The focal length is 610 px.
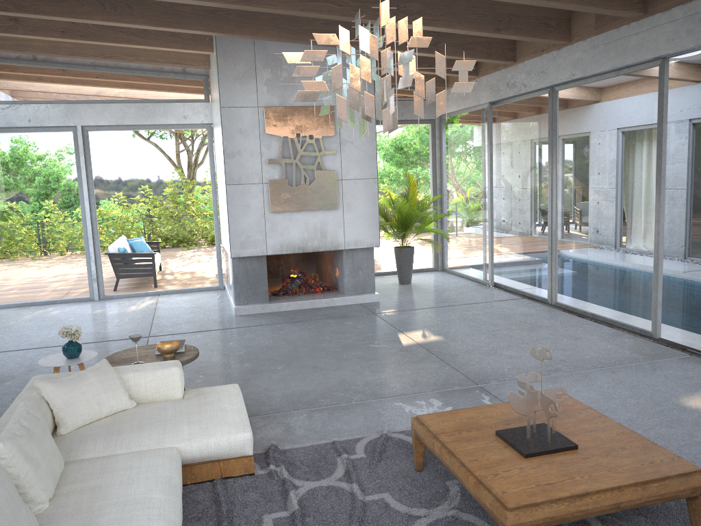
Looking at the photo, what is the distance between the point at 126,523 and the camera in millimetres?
2603

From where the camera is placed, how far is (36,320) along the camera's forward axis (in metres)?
8.21

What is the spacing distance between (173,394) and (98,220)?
611cm

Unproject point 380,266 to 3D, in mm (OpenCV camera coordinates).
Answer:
(539, 67, 10736)

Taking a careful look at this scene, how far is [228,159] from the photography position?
774 cm

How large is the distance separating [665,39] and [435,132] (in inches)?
209

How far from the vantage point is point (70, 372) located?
4.11 meters

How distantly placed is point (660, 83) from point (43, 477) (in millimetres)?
5961

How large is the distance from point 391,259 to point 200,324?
4.18m

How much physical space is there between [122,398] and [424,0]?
488cm

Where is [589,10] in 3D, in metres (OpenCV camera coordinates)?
(2.21, -2.34, 5.64)

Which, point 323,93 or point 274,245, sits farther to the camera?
point 274,245

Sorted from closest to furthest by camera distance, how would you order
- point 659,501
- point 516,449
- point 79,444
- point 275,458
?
point 659,501
point 516,449
point 79,444
point 275,458

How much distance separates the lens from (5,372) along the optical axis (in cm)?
591

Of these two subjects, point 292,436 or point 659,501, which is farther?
point 292,436

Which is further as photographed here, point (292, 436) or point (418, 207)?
point (418, 207)

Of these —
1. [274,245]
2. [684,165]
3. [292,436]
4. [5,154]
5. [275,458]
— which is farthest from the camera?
[684,165]

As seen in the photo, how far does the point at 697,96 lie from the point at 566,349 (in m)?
7.00

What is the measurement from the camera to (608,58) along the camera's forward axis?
247 inches

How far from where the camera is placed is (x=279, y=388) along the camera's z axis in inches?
202

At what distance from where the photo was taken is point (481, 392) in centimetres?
486

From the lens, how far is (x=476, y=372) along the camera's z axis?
5345 millimetres

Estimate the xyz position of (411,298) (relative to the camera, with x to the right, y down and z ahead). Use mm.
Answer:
(868, 509, 8597)
